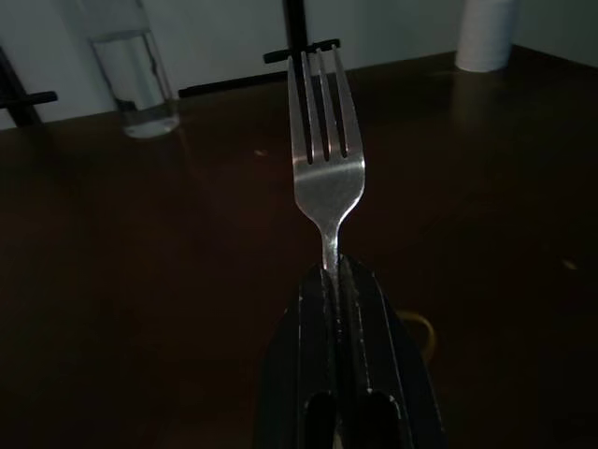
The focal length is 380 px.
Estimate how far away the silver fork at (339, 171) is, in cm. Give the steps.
Physical size ≈ 2.3 cm
Endpoints: (293, 174), (365, 170)
Size in pixels = √((365 − 293)² + (174 − 170)²) = 72 px
Depth = focal length × physical size ÷ size in pixels = 380 × 2.3 ÷ 72 = 12.1 cm
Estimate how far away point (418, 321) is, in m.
0.21
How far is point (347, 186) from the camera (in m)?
0.12
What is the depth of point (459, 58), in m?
0.58
